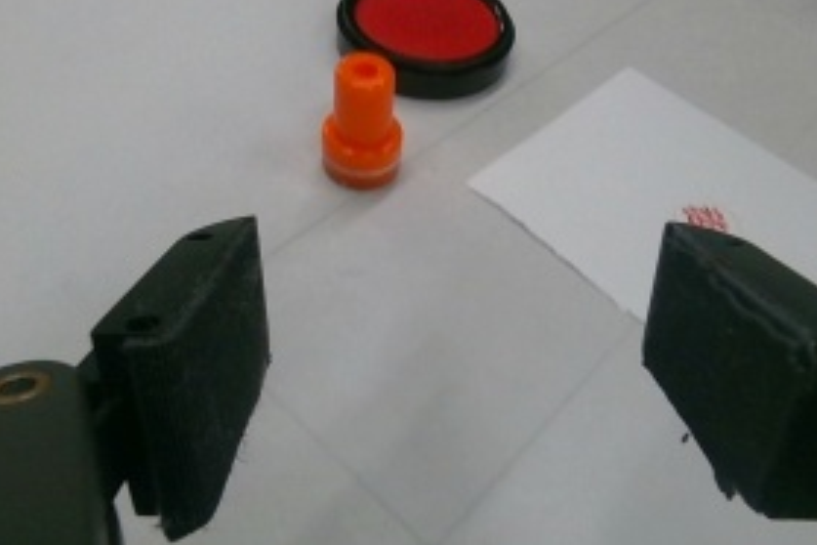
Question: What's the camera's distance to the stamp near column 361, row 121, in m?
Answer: Its depth is about 0.189 metres.

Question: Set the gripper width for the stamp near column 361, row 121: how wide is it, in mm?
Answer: 23 millimetres wide.

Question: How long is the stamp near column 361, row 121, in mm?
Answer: 41 millimetres, roughly.

